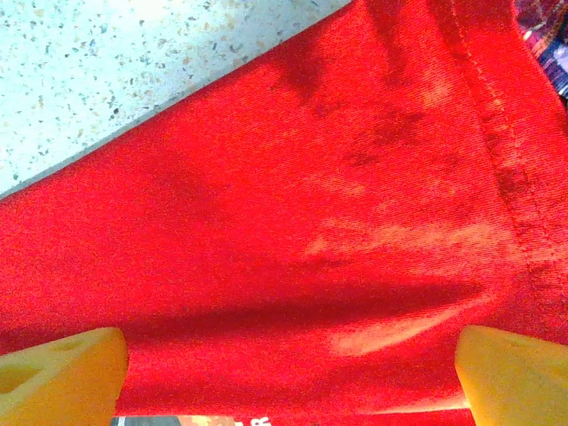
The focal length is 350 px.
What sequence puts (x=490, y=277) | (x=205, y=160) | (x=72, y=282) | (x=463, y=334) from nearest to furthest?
(x=463, y=334)
(x=490, y=277)
(x=205, y=160)
(x=72, y=282)

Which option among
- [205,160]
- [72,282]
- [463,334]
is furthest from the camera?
[72,282]

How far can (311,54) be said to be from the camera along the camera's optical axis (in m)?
0.116

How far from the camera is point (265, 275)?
138 mm

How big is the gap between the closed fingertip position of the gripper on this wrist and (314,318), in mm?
41

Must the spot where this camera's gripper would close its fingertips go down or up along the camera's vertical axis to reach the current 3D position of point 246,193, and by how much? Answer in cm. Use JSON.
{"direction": "up", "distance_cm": 4.4}

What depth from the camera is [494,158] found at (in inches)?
4.13

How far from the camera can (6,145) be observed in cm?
17.4

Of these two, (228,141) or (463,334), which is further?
(228,141)

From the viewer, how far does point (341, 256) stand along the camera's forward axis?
0.418ft

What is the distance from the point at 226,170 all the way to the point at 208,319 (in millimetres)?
65

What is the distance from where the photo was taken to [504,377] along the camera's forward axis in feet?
0.244

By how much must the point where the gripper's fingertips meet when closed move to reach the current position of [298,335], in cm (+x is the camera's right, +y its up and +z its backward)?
(0.4, -1.1, -4.2)

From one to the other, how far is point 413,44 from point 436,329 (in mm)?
95

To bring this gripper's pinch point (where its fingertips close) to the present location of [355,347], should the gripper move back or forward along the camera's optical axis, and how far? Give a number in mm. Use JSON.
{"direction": "forward", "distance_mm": 37}

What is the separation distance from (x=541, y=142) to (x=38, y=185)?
20.4 centimetres

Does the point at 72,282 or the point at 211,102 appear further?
the point at 72,282

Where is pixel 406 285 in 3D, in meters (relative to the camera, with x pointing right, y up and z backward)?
(0.042, -0.024, -0.122)

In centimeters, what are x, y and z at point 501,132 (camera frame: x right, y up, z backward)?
(6.3, 2.5, -10.1)

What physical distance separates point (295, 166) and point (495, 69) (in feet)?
0.217

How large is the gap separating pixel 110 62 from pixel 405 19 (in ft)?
0.387

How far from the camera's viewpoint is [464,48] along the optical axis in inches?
3.84

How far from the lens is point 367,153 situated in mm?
117

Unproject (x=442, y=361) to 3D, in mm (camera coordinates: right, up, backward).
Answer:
(56, -52, -123)

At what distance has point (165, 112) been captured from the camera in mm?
136

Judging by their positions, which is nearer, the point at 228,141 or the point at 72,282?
the point at 228,141

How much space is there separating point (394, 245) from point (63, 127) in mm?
155
